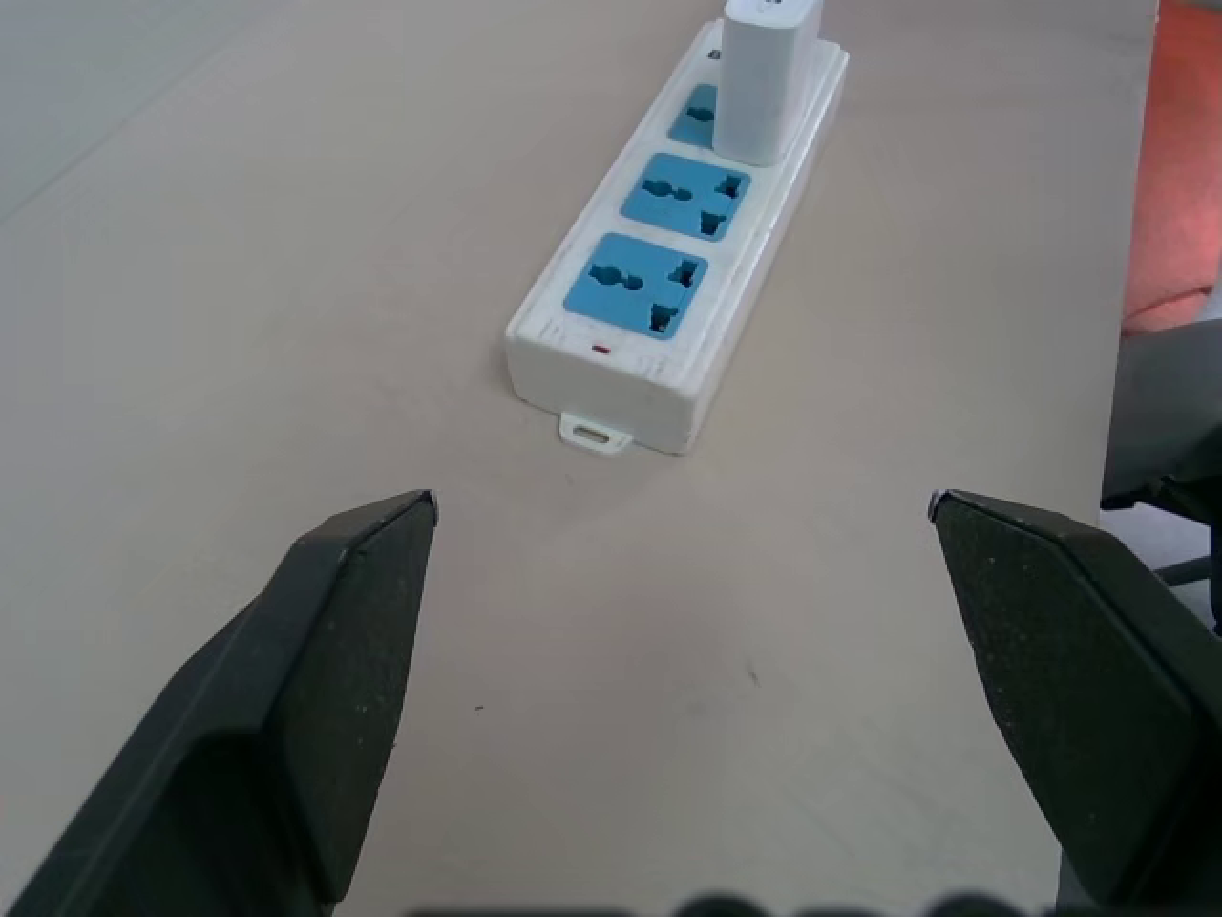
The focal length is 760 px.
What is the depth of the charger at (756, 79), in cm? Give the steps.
Physical size: about 2.3 cm
Edge pixels: (720, 76), (800, 84)
Apparent size = sqrt((800 - 720)^2 + (84 - 76)^2) = 80 px
Depth = focal length * physical size / apparent size = 760 * 2.3 / 80 = 21.8 cm
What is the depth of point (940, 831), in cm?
16.9
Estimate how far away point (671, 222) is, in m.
0.23
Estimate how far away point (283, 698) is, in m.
0.06
